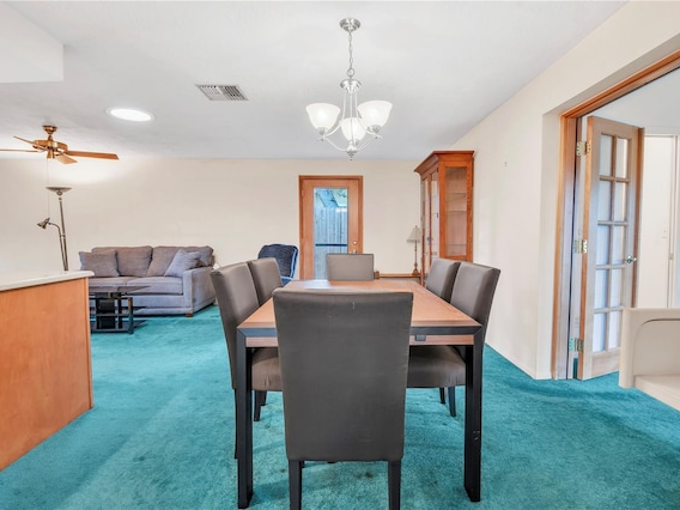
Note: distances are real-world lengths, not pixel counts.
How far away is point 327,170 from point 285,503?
4453 millimetres

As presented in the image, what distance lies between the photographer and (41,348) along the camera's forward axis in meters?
1.76

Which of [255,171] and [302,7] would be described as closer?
[302,7]

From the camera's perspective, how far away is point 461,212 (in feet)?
11.5

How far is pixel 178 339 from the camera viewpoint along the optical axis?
11.4 ft

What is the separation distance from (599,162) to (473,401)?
207 cm

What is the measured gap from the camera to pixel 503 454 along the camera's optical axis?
1555 millimetres

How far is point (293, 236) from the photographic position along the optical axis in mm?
5207

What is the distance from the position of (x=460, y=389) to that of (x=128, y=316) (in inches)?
137

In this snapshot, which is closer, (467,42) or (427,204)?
(467,42)

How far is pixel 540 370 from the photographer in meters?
2.35

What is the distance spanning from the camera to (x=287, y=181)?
5157mm

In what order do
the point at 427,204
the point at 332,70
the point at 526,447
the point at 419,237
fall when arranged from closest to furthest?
1. the point at 526,447
2. the point at 332,70
3. the point at 427,204
4. the point at 419,237

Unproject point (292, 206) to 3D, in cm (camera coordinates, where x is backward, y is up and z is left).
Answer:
(-518, 77, 73)

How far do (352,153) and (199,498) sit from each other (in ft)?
6.46

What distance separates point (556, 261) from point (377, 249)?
3.03 m

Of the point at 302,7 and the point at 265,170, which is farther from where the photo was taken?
the point at 265,170

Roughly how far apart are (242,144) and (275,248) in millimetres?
1443

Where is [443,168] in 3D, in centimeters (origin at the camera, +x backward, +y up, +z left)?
(-343, 93, -112)

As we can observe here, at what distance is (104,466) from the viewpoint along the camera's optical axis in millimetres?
1579

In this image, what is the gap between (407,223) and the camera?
5.14 meters

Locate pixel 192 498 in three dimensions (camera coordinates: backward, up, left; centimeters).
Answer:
(-136, -99, 60)

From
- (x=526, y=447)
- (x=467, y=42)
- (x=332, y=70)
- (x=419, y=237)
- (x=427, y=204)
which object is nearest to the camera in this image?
(x=526, y=447)
